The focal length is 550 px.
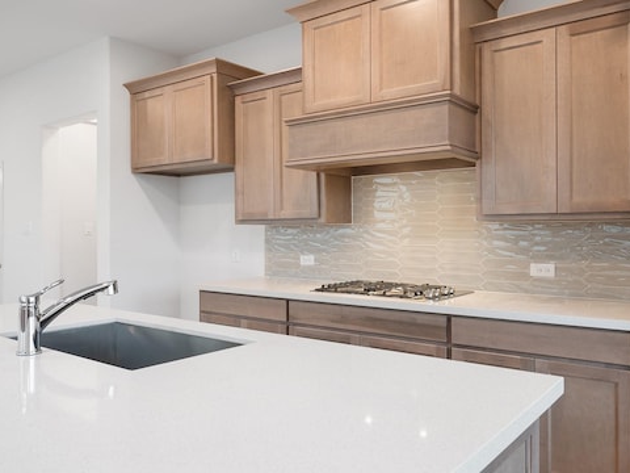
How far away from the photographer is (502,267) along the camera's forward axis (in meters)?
3.08

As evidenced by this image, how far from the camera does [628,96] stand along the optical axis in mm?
2402

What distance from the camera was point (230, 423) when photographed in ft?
3.13

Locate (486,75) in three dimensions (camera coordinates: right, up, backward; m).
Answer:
(0.89, 0.83, -2.81)

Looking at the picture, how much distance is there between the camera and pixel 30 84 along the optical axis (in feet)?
17.2

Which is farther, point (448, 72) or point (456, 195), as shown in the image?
point (456, 195)

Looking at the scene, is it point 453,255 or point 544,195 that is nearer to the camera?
point 544,195

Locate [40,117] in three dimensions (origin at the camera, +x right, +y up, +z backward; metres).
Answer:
(-2.53, 1.09, -5.12)

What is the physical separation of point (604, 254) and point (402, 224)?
1.20m

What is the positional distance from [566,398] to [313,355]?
4.42 ft

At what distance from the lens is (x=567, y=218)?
258 cm

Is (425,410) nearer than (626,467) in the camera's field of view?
Yes

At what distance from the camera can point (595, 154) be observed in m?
2.48

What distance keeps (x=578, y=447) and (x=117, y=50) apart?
4.19 m

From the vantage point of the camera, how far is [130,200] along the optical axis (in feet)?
14.7

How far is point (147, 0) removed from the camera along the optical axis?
374cm

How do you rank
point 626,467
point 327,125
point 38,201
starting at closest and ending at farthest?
point 626,467 → point 327,125 → point 38,201

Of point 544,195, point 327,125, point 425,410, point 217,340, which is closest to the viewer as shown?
point 425,410

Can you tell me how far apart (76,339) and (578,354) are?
77.3 inches

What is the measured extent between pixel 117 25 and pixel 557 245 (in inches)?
136

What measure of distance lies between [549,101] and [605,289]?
99 cm

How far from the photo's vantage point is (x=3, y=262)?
5665 millimetres

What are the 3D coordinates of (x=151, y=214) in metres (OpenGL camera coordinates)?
(-1.37, 0.18, -4.65)
